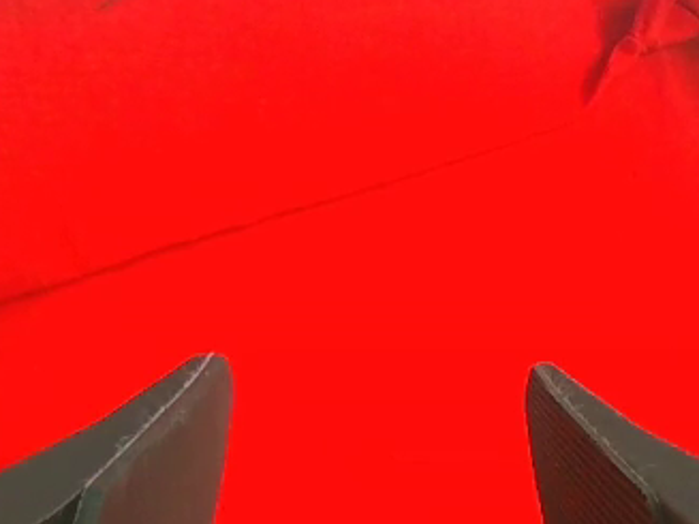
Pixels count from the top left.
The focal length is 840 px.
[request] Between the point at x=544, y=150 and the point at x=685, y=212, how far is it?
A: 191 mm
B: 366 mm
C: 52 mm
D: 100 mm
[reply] D
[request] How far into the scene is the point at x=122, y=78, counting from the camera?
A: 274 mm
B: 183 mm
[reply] A
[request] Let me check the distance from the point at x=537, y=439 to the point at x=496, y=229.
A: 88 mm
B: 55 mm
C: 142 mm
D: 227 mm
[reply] D
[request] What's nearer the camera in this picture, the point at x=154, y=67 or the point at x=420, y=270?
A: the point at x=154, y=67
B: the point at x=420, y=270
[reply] A
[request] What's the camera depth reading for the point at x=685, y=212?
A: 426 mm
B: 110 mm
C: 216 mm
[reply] A
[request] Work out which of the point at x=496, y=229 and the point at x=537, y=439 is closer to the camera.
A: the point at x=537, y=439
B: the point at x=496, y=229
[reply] A
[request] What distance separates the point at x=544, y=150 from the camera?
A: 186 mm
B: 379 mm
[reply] B
